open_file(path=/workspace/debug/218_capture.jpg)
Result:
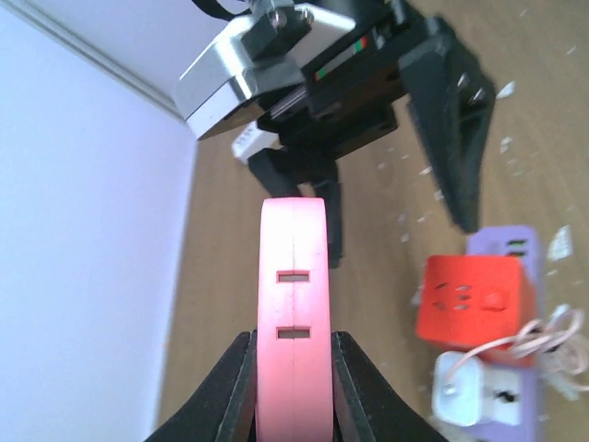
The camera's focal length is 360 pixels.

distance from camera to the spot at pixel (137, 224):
66.9 centimeters.
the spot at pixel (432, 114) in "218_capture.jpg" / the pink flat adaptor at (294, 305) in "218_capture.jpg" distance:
10.7 centimeters.
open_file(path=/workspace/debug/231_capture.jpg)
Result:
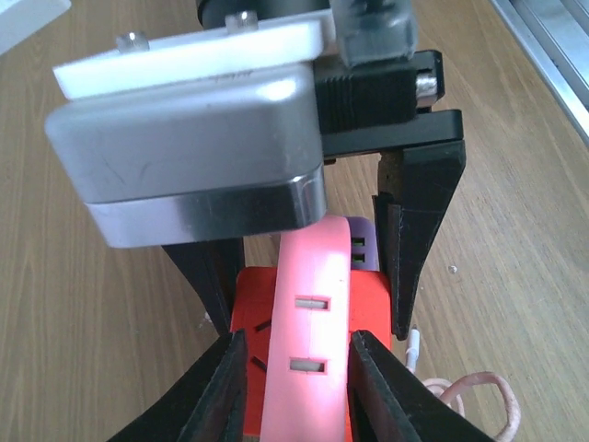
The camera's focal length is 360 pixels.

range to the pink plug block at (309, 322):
10.3 centimeters.
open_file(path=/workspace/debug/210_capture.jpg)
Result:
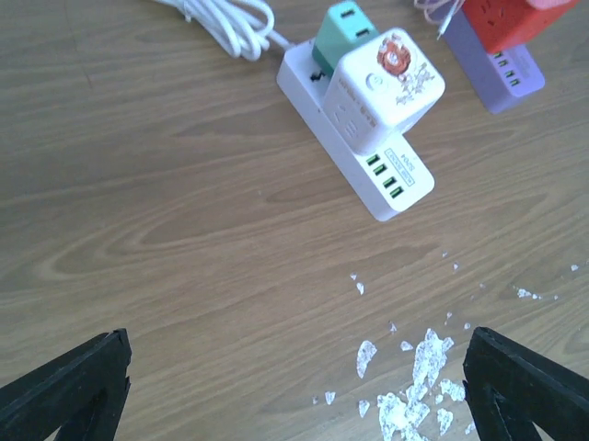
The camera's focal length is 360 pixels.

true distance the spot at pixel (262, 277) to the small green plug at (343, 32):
18.4 centimeters.
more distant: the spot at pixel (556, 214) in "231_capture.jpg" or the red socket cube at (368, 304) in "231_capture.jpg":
The spot at pixel (556, 214) in "231_capture.jpg".
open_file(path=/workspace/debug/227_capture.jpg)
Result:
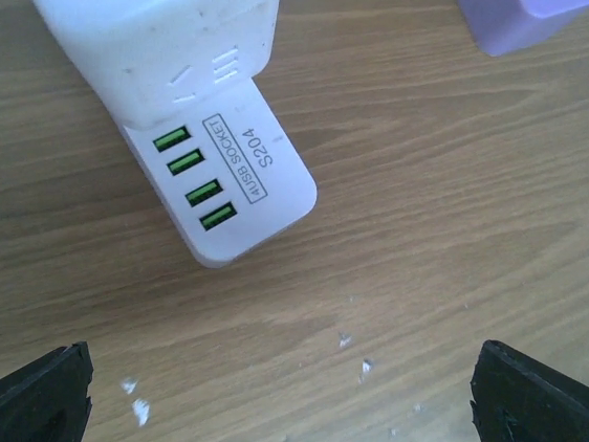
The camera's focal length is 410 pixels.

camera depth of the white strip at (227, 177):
14.1 centimeters.
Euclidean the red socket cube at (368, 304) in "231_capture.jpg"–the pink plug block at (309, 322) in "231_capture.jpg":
3.7 centimeters.
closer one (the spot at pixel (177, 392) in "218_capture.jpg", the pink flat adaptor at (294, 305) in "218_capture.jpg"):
The pink flat adaptor at (294, 305) in "218_capture.jpg".
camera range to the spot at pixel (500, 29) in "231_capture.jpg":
26.6 centimeters.
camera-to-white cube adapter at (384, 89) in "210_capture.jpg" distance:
22.6 centimeters.
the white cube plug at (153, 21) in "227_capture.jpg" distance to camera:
8.6 centimeters.
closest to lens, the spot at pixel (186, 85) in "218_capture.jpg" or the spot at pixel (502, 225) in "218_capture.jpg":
The spot at pixel (186, 85) in "218_capture.jpg".
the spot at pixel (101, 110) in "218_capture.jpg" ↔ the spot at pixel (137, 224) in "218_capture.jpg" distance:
23.3 centimeters.
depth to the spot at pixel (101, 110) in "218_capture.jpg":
69.1 centimeters.
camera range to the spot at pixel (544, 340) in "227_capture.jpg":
19.4 centimeters.
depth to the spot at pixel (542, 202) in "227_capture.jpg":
20.7 centimeters.
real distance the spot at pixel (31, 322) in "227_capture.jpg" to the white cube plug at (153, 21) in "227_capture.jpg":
12.1 centimeters.
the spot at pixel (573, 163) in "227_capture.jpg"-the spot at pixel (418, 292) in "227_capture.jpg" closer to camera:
The spot at pixel (418, 292) in "227_capture.jpg".
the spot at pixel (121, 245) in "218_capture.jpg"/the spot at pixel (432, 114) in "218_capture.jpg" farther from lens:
The spot at pixel (121, 245) in "218_capture.jpg".
